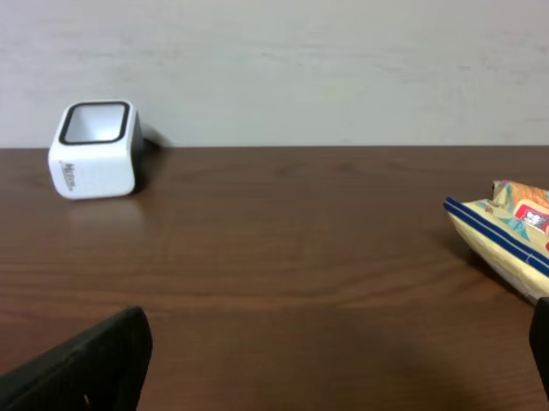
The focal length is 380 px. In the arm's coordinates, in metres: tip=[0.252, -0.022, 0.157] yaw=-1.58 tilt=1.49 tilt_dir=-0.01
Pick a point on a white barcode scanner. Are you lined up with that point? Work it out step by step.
White barcode scanner: at (94, 149)
Going straight down, the gripper lands: below the image
Gap right in the image ≈ -0.278 m
Gap up in the image ≈ 0.341 m
Image right, in the arm's axes = (cos(yaw), sin(yaw)) = (cos(-1.58), sin(-1.58)) = (-0.009, -1.000)
Image up, in the arm's axes = (-sin(yaw), cos(yaw)) = (1.000, -0.009)
Move = gap right × image right + gap up × image up = -0.278 × (-0.009, -1.000) + 0.341 × (1.000, -0.009) = (0.344, 0.275) m
New position = tip + move = (0.252, -0.022) + (0.344, 0.275) = (0.596, 0.253) m
Distance to move = √(0.344² + 0.275²) = 0.440 m
Lined up (within 0.02 m)? 0.440 ≥ 0.02, so no
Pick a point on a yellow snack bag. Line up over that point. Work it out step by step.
Yellow snack bag: at (528, 241)
Going straight down, the gripper lands: below the image
Gap right in the image ≈ 0.167 m
Gap up in the image ≈ 0.198 m
Image right, in the arm's axes = (cos(yaw), sin(yaw)) = (cos(-1.58), sin(-1.58)) = (-0.009, -1.000)
Image up, in the arm's axes = (-sin(yaw), cos(yaw)) = (1.000, -0.009)
Move = gap right × image right + gap up × image up = 0.167 × (-0.009, -1.000) + 0.198 × (1.000, -0.009) = (0.196, -0.169) m
New position = tip + move = (0.252, -0.022) + (0.196, -0.169) = (0.448, -0.191) m
Distance to move = √(0.196² + (-0.169)²) = 0.259 m
Already lined up (within 0.02 m)? 0.259 ≥ 0.02, so no
